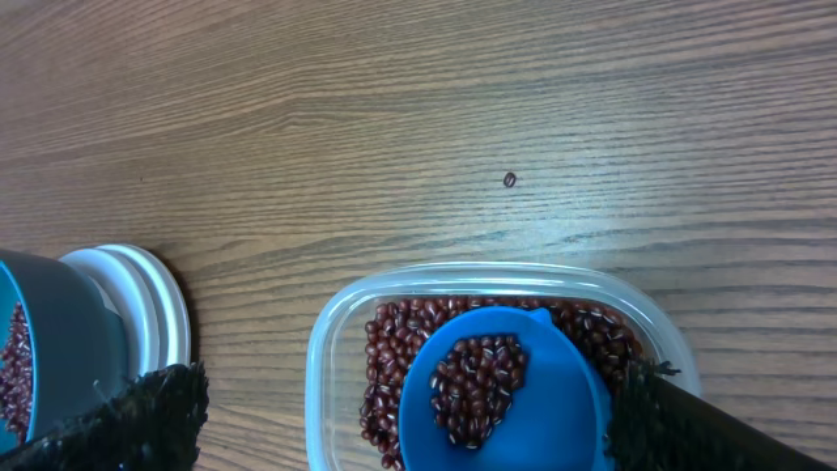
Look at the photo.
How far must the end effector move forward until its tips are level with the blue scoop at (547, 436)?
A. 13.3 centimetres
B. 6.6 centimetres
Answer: B
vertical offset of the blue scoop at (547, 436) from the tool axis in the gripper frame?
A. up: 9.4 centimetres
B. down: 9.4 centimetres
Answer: B
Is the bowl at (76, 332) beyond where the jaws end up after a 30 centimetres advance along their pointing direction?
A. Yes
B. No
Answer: B
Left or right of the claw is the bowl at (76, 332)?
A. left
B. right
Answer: A
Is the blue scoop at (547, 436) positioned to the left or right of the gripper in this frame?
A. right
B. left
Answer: A
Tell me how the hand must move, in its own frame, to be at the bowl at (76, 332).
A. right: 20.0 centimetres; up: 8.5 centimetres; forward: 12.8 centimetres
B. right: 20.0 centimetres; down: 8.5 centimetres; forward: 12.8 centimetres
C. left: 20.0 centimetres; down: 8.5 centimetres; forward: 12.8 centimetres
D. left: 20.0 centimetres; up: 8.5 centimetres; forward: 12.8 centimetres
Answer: C
